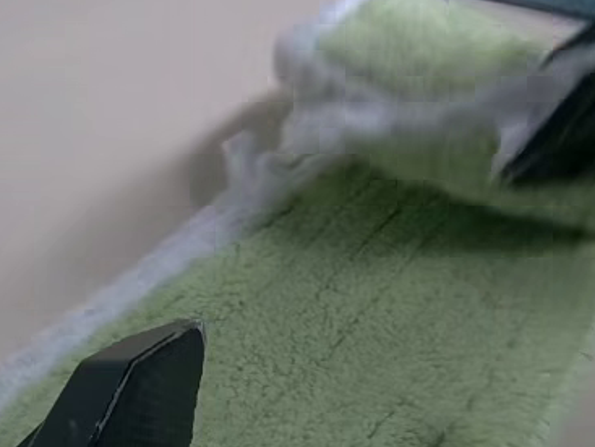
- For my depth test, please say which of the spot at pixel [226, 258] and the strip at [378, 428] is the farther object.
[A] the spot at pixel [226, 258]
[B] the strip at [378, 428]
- A
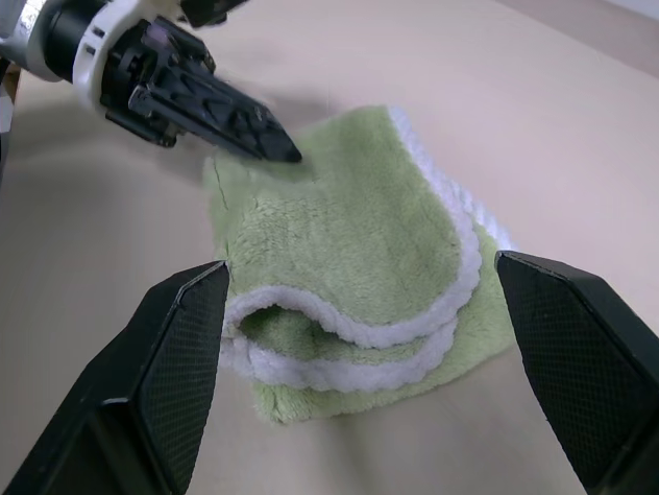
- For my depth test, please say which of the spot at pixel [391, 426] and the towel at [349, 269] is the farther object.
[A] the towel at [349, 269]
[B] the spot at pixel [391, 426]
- A
